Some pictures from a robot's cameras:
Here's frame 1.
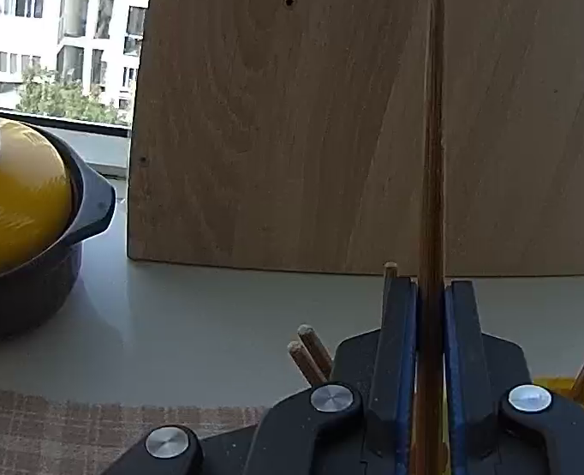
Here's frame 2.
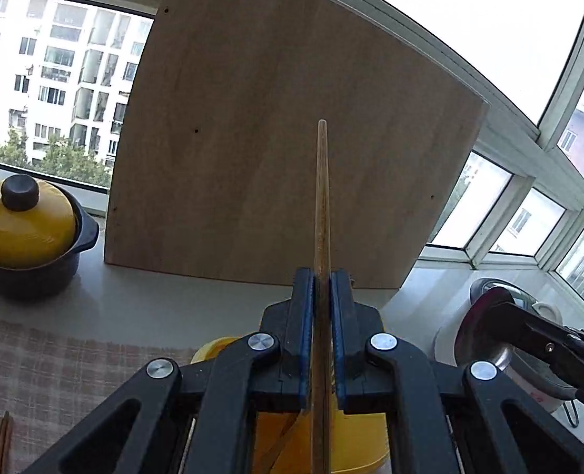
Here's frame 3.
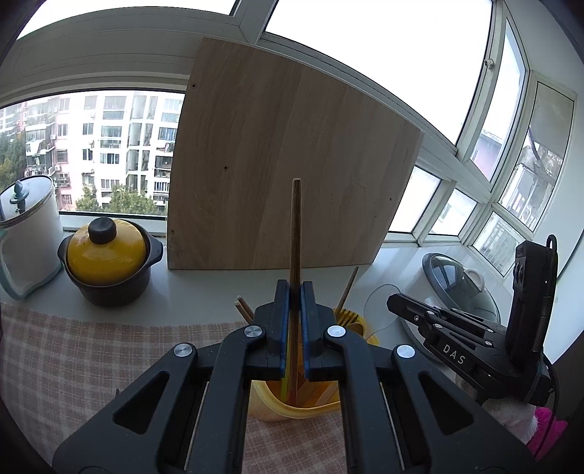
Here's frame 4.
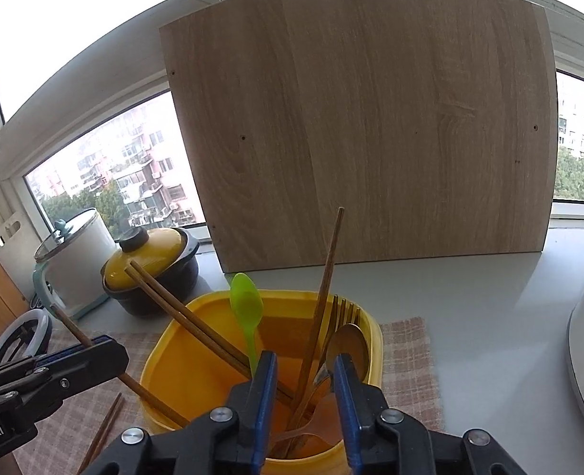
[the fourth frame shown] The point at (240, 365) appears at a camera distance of 20.2 cm.
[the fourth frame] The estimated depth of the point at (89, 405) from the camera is 28.4 cm.
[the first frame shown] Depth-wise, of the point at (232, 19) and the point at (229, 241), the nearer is the point at (232, 19).
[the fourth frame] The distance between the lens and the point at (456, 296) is 33.5 cm.
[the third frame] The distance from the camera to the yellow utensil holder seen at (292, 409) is 13.8 cm.
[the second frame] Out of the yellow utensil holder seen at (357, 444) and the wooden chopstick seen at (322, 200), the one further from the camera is the yellow utensil holder.
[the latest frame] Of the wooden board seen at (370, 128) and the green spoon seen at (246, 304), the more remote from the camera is the wooden board.
